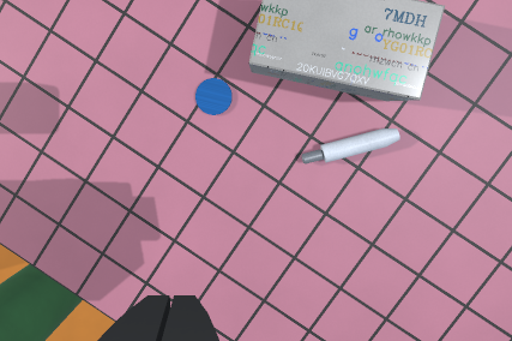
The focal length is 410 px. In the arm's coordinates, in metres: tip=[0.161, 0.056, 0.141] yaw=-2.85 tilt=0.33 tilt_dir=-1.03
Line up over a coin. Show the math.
Coin: pixel (214, 96)
Going straight down, the gripper lands at: (230, 175)
Offset right in the image ≈ -0.009 m
Offset up in the image ≈ 0.042 m
Image right, in the arm's axes = (cos(yaw), sin(yaw)) = (cos(-2.85), sin(-2.85)) = (-0.958, -0.287)
Image up, in the arm's axes = (-sin(yaw), cos(yaw)) = (0.287, -0.958)
Move = offset right × image right + offset up × image up = -0.009 × (-0.958, -0.287) + 0.042 × (0.287, -0.958) = (0.021, -0.038) m
Goal = tip + move = (0.161, 0.056) + (0.021, -0.038) = (0.182, 0.018) m
Length of the move = √(0.021² + (-0.038)²) = 0.043 m
Lined up to begin with (within 0.02 m)? 0.043 ≥ 0.02, so no
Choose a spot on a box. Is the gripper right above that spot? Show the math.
Box: pixel (344, 37)
Going straight down, the gripper lands at: (230, 175)
Offset right in the image ≈ 0.048 m
Offset up in the image ≈ 0.065 m
Image right, in the arm's axes = (cos(yaw), sin(yaw)) = (cos(-2.85), sin(-2.85)) = (-0.958, -0.287)
Image up, in the arm's axes = (-sin(yaw), cos(yaw)) = (0.287, -0.958)
Move = offset right × image right + offset up × image up = 0.048 × (-0.958, -0.287) + 0.065 × (0.287, -0.958) = (-0.027, -0.076) m
Goal = tip + move = (0.161, 0.056) + (-0.027, -0.076) = (0.134, -0.020) m
Length of the move = √((-0.027)² + (-0.076)²) = 0.081 m
Lined up (within 0.02 m)? 0.081 ≥ 0.02, so no
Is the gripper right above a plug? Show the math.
Plug: pixel (353, 145)
Going straight down, the gripper lands at: (230, 175)
Offset right in the image ≈ 0.062 m
Offset up in the image ≈ 0.018 m
Image right, in the arm's axes = (cos(yaw), sin(yaw)) = (cos(-2.85), sin(-2.85)) = (-0.958, -0.287)
Image up, in the arm's axes = (-sin(yaw), cos(yaw)) = (0.287, -0.958)
Move = offset right × image right + offset up × image up = 0.062 × (-0.958, -0.287) + 0.018 × (0.287, -0.958) = (-0.054, -0.035) m
Goal = tip + move = (0.161, 0.056) + (-0.054, -0.035) = (0.107, 0.021) m
Length of the move = √((-0.054)² + (-0.035)²) = 0.064 m
Lined up (within 0.02 m)? 0.064 ≥ 0.02, so no
